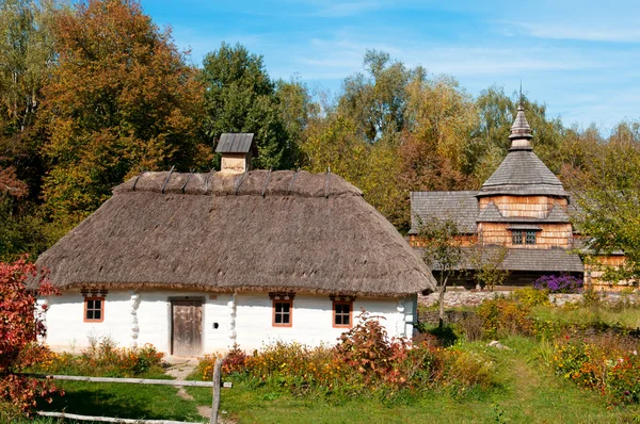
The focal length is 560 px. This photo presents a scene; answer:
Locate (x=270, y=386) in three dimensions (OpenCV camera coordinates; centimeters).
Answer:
(-115, 405, 1300)

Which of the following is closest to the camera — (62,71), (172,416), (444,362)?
(172,416)

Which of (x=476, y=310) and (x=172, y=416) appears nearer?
(x=172, y=416)

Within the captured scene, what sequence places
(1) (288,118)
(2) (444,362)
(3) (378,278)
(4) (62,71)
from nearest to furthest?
(2) (444,362), (3) (378,278), (4) (62,71), (1) (288,118)

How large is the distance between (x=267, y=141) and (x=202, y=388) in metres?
23.3

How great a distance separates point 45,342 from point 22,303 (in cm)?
898

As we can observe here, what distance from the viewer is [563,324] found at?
1884 cm

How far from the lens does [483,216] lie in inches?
1256

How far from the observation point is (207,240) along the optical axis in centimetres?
1711

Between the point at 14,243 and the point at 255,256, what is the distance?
11564 millimetres

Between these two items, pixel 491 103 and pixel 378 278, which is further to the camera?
pixel 491 103

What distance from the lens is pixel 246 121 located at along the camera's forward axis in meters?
34.1

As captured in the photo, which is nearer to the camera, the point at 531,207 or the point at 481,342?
the point at 481,342

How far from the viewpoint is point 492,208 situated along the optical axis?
105 ft

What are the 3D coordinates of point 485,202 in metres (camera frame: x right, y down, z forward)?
(9.73, -0.53, 32.84)

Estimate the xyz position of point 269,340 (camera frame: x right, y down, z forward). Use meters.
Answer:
(-1.47, 3.73, 16.25)

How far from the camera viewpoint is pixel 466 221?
3338cm

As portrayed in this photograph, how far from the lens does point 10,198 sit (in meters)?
24.0

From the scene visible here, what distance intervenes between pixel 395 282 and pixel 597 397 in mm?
5496

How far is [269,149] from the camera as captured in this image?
3450 centimetres

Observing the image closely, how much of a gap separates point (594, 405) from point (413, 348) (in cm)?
397

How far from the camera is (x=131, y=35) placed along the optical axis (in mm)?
28703

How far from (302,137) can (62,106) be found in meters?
20.2
